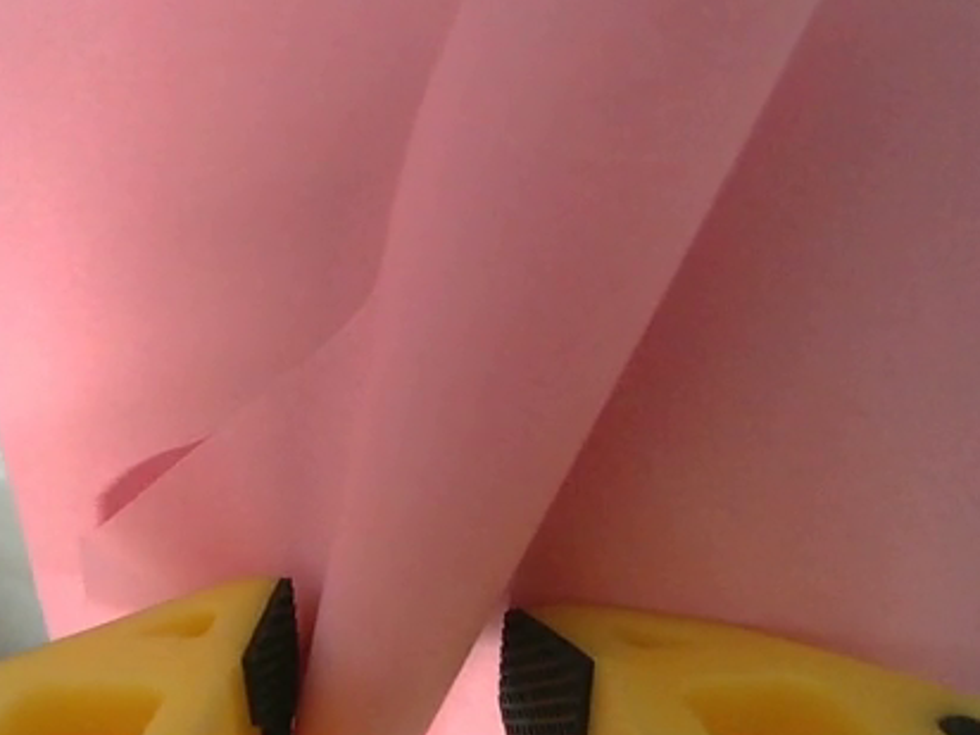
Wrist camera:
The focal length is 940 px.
the flat sheet @ 139,162 distance (gripper tips):
5.3 cm
